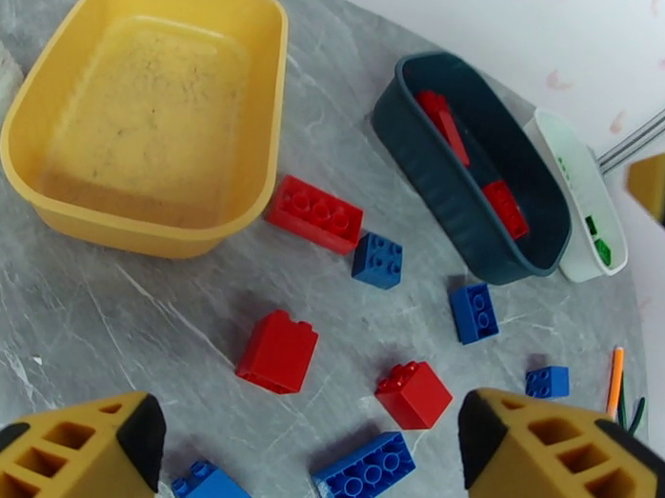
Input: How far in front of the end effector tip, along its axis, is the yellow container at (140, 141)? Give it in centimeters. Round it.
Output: ~20 cm
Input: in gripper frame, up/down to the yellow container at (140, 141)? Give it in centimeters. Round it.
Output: Up 1 cm
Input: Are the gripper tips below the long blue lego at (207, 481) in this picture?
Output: No
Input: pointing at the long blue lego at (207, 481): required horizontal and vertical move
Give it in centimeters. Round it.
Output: Left 6 cm, down 11 cm
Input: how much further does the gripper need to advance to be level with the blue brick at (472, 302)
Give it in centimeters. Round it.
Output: ~19 cm
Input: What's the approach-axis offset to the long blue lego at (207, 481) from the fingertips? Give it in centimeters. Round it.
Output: ~3 cm
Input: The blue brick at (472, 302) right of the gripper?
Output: Yes
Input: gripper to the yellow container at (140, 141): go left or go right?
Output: Left
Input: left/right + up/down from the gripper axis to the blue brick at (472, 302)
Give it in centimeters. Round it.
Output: Right 13 cm, down 12 cm
